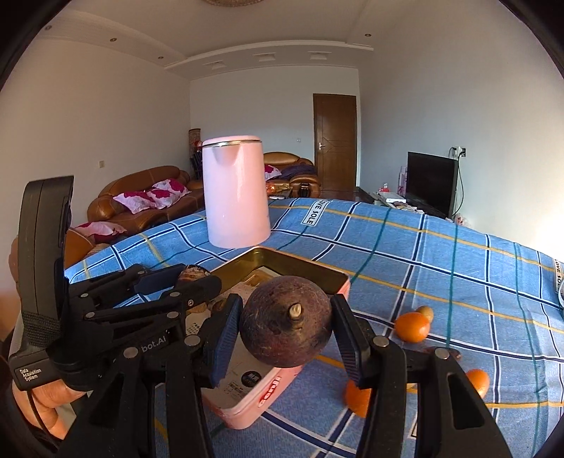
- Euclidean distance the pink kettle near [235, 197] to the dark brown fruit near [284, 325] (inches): 13.1
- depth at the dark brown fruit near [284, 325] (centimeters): 8.9
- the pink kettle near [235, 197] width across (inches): 4.8
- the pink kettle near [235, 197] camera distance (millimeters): 387
